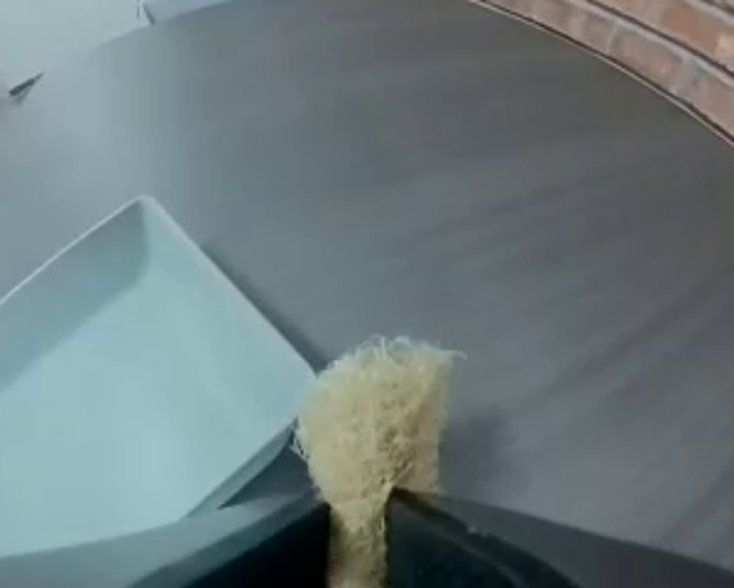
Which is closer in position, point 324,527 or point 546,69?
point 324,527

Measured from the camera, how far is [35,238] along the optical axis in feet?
0.778

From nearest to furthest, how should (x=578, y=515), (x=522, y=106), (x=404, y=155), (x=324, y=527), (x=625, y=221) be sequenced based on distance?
(x=324, y=527) → (x=578, y=515) → (x=625, y=221) → (x=404, y=155) → (x=522, y=106)

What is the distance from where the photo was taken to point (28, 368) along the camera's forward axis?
0.549ft

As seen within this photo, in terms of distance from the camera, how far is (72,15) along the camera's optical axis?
2532 mm

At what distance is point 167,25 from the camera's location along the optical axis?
58.8cm

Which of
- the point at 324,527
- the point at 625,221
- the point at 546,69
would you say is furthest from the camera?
the point at 546,69

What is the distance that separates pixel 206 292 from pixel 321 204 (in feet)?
0.296

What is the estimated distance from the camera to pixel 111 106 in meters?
0.370

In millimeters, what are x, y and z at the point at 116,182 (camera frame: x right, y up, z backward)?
(-208, 95, -268)

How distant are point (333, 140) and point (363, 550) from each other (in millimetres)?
266

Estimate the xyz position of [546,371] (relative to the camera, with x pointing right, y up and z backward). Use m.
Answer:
(0.084, -0.035, -0.161)

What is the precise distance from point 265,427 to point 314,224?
0.406ft

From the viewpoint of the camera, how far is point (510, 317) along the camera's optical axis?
0.179 meters

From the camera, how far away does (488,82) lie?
1.098 ft

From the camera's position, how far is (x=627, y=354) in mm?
163

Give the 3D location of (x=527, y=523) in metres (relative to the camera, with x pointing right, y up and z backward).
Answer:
(0.038, -0.053, -0.074)

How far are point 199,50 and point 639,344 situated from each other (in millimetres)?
608

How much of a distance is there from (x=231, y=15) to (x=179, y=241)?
63.7 cm

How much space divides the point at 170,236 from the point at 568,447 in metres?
0.215

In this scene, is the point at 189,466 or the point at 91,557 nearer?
the point at 91,557

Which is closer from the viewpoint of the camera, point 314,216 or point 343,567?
point 343,567

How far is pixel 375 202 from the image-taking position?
23.1cm
